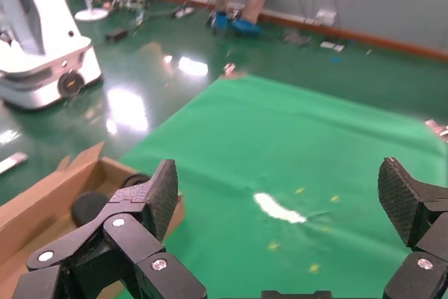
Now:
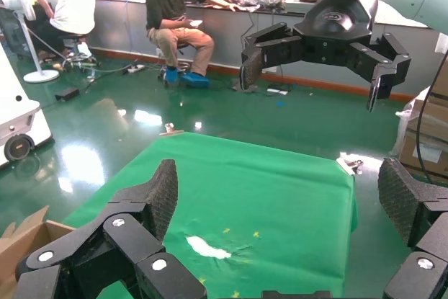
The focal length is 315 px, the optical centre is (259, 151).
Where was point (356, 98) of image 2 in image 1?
[422, 59]
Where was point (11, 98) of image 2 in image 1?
[64, 33]
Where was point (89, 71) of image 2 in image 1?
[138, 12]
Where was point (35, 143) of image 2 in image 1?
[86, 81]
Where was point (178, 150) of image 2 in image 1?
[239, 95]
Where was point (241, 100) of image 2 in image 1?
[292, 53]
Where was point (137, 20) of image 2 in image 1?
out of view
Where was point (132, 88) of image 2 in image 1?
[179, 32]
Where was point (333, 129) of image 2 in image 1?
[391, 92]
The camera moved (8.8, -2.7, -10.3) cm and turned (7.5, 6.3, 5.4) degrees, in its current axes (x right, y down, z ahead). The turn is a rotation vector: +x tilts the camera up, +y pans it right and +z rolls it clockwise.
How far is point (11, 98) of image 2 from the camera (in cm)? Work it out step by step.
Match in image 1: (64, 33)
Lens distortion: small
Corrected for the turn = (64, 33) rotated by (-7.5, -6.3, -5.4) degrees = (12, 92)
Disparity in y = 92 - 98 = -6 px, too small to triangulate
Depth by eye ~ 207.8 cm
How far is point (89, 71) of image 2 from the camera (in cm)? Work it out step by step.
Match in image 1: (138, 12)
Lens distortion: small
Corrected for the turn = (138, 12) rotated by (-7.5, -6.3, -5.4) degrees = (92, 67)
Disparity in y = 67 - 71 = -4 px, too small to triangulate
Depth by eye ~ 367.5 cm
